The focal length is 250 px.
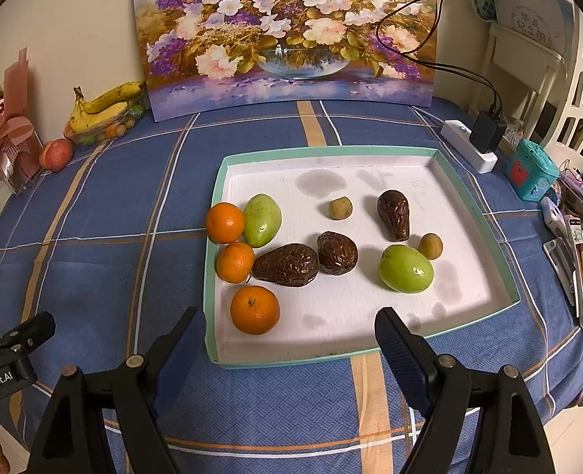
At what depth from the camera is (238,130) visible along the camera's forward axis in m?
0.361

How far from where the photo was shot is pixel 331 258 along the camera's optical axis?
7.95 inches

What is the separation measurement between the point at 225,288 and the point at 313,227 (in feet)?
0.341

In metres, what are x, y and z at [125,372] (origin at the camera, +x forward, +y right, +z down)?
(0.059, -0.054, 0.044)

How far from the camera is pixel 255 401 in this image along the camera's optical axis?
0.160 m

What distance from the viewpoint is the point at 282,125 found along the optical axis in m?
0.364

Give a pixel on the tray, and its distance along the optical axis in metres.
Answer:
[331,153], 0.291 metres

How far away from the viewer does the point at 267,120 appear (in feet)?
1.238

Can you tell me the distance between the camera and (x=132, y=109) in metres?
0.390

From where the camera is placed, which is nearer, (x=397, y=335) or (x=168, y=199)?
(x=397, y=335)

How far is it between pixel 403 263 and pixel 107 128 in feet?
1.858

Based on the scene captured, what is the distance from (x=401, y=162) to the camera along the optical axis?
0.304 m

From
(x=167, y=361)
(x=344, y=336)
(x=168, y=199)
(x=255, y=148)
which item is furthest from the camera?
(x=255, y=148)

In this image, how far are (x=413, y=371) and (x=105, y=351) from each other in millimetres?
255

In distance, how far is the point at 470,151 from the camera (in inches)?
12.53

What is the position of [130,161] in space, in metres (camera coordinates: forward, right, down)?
(0.339, -0.265, -0.127)

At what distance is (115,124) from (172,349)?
19.81 inches
